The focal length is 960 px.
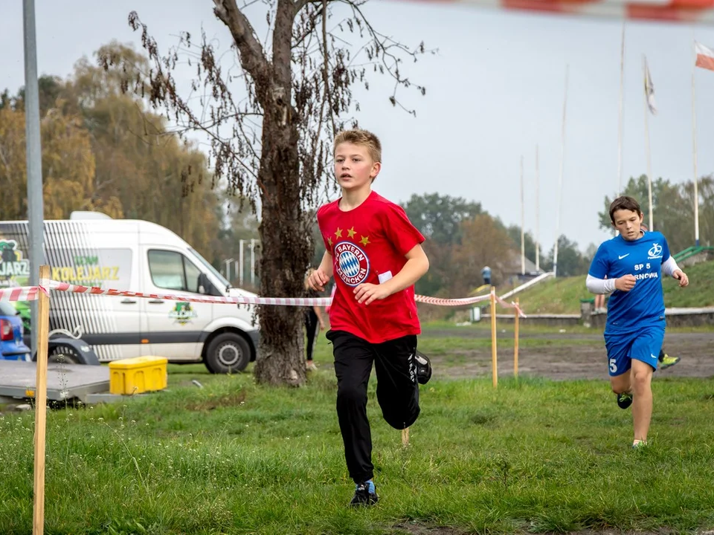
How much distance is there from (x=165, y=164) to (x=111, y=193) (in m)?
3.51

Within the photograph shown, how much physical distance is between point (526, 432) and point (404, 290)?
3.13 meters

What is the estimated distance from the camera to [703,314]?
2744 centimetres

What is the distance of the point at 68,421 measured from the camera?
8.74 meters

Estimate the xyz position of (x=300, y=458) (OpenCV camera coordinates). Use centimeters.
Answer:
(-38, 130, 655)

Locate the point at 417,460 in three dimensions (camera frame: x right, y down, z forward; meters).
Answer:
(0.41, 1.31, 6.52)

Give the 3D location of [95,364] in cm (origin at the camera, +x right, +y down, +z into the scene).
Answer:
(-399, 148, 1463)

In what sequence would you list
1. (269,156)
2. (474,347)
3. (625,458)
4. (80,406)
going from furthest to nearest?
(474,347) > (269,156) > (80,406) > (625,458)

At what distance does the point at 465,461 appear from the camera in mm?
6363

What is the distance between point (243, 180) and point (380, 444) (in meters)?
5.17

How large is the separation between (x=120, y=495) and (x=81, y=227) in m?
14.0

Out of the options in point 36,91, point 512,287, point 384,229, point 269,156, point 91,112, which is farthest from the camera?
point 512,287

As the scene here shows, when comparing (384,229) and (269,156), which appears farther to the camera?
(269,156)

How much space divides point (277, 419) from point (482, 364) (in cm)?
901

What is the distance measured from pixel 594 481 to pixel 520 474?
53cm

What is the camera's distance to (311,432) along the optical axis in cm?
883

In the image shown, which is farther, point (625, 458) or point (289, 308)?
point (289, 308)

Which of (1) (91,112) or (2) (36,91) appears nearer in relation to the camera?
(2) (36,91)

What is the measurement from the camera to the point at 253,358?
18.1 metres

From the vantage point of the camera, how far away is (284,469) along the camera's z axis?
6.15m

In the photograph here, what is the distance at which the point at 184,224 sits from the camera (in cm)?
4699

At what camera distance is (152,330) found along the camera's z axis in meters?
18.0

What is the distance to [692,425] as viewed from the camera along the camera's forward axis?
8279mm
